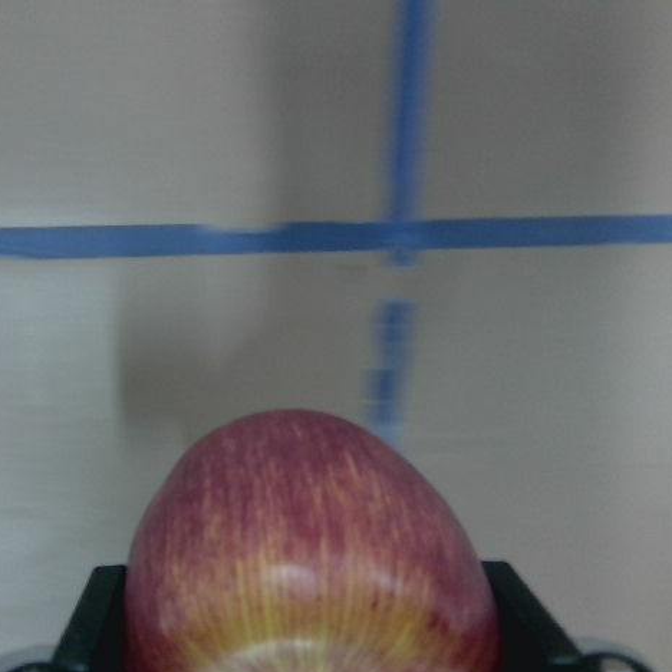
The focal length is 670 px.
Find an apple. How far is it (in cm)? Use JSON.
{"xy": [297, 560], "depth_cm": 13.2}
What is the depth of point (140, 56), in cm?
21.3
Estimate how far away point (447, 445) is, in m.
0.26
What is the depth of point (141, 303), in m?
0.23
